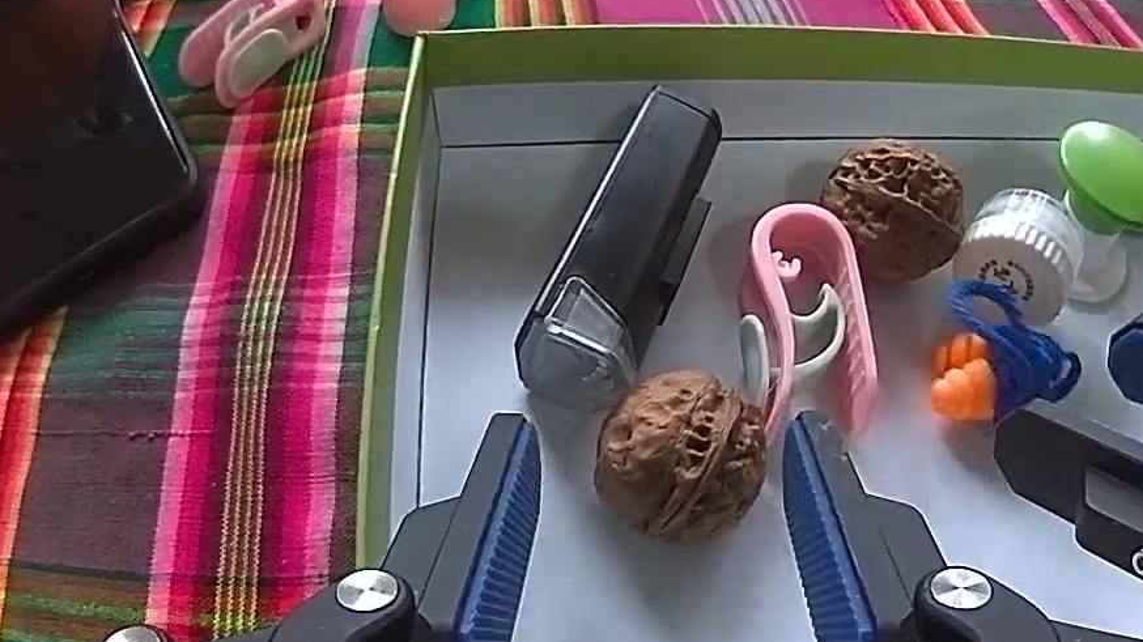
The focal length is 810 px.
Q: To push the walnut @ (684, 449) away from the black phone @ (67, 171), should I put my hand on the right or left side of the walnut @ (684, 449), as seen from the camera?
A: left
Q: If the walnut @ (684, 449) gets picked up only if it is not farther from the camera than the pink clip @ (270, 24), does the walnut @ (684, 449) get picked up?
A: yes
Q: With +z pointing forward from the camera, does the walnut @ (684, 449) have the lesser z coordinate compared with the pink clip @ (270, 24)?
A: yes
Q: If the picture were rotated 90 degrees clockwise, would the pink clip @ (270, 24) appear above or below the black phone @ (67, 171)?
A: below
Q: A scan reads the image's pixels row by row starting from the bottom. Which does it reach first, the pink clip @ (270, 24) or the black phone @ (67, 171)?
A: the black phone
